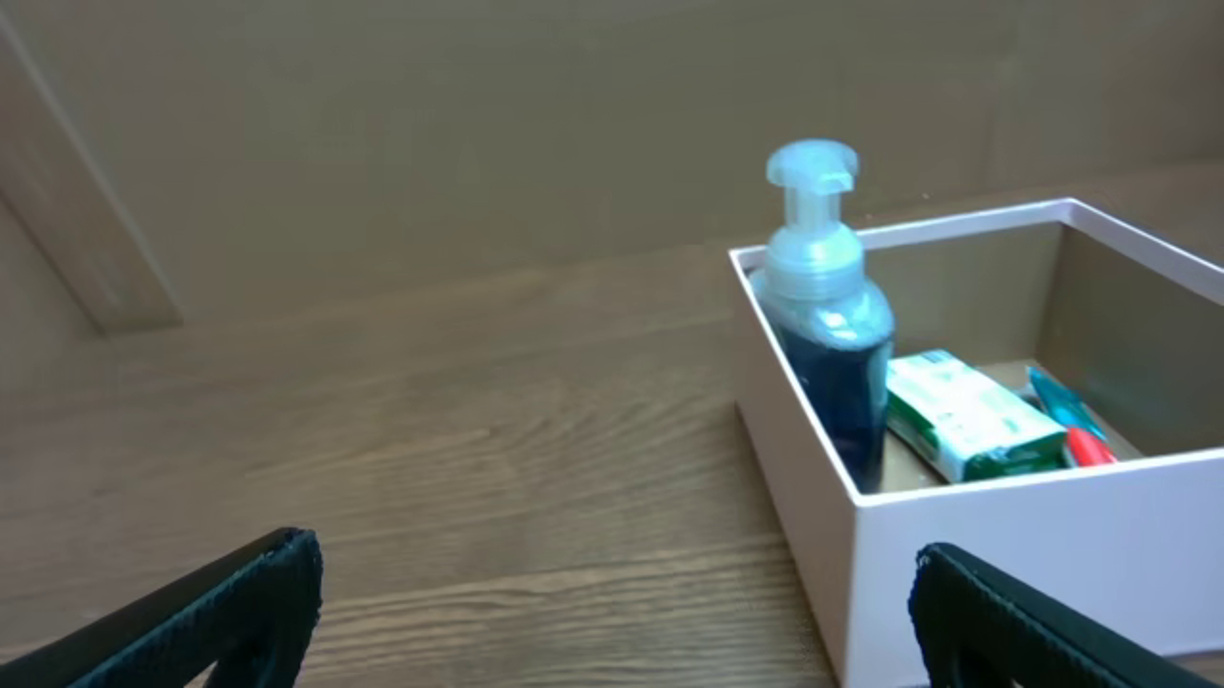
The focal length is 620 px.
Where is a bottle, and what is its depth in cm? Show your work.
Pixel: (827, 308)
Edge pixels: (775, 330), (888, 304)
Apparent size = √((888 − 775)² + (330 − 304)²) = 116 px
Actual size ≈ 5.0 cm
Depth = focal length × actual size ÷ apparent size = 620 × 5.0 ÷ 116 = 26.7 cm
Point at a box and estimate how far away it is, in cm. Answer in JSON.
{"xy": [1035, 283], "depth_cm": 34.9}
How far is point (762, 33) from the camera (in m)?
0.516
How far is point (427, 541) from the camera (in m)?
0.329
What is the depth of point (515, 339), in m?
0.502
